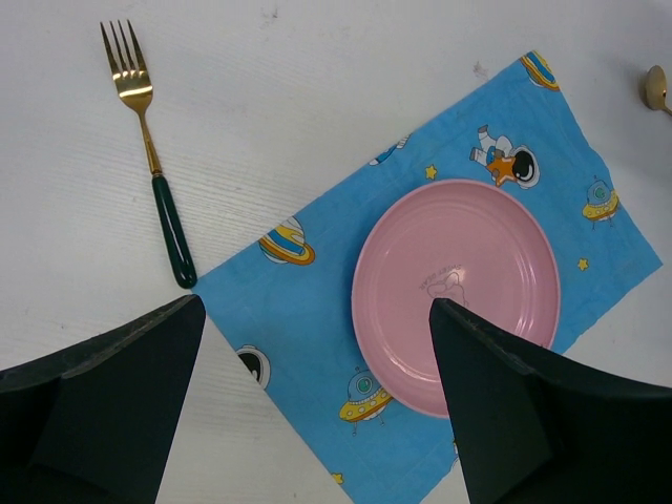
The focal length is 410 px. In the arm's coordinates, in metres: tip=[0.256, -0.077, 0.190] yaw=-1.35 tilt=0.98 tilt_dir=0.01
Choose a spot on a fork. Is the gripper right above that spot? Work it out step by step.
Fork: at (153, 160)
Spot straight below the gripper: (256, 293)
Error right in the image ≈ -0.077 m
Error up in the image ≈ 0.097 m
Image right, in the arm's axes = (cos(yaw), sin(yaw)) = (cos(-1.35), sin(-1.35)) = (0.219, -0.976)
Image up, in the arm's axes = (-sin(yaw), cos(yaw)) = (0.976, 0.219)
Move = error right × image right + error up × image up = -0.077 × (0.219, -0.976) + 0.097 × (0.976, 0.219) = (0.078, 0.096) m
New position = tip + move = (0.256, -0.077) + (0.078, 0.096) = (0.334, 0.019) m
Distance to move = √(0.078² + 0.096²) = 0.124 m
Lined up (within 0.02 m)? 0.124 ≥ 0.02, so no
